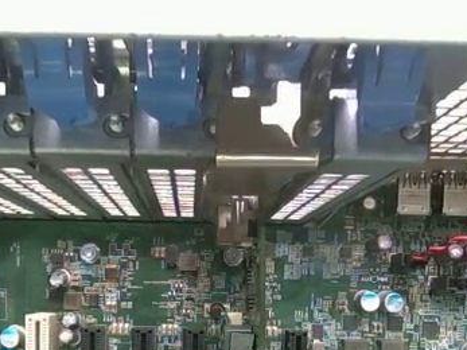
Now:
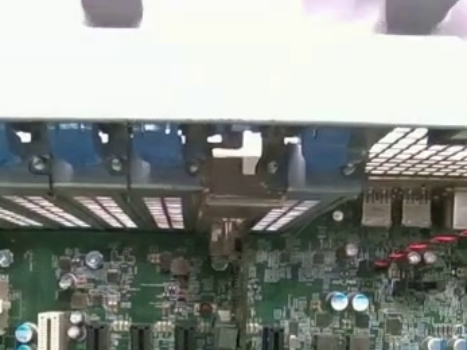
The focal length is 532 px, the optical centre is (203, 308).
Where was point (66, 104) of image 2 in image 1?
[43, 11]
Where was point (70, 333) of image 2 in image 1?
[62, 337]
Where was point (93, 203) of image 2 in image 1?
[87, 181]
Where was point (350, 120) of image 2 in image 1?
[452, 38]
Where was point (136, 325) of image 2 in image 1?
[138, 328]
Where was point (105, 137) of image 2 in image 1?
[101, 89]
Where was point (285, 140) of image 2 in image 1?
[331, 95]
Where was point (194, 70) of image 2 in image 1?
out of view
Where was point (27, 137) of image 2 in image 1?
[1, 89]
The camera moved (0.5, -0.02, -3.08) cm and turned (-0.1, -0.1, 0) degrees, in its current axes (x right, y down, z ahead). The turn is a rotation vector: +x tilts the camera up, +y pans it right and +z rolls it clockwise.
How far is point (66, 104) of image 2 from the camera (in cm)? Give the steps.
In image 1: (43, 11)
Lens distortion: small
Without the rotation = (43, 11) rotated by (0.1, 0.1, 0) degrees = (44, 10)
Shift in y = 10 − 104 = -94 px
Pixels from centre = 10 − 308 = -298 px
Depth = (focal length × move down − pixels from centre × move ahead) / shift = (532 × (-0.02) − (-298) × (-3.08)) / (-94) = (-10.64 − 917.84) / (-94) = -928.48 / (-94) = 9.9 cm
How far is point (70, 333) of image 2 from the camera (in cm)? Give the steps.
In image 1: (62, 337)
Lens distortion: small
Without the rotation = (62, 337) rotated by (0.1, 0.1, 0) degrees = (63, 336)
Shift in x = 63 − 70 = -7 px, too small to triangulate
Depth by eye ≈ 24.4 cm
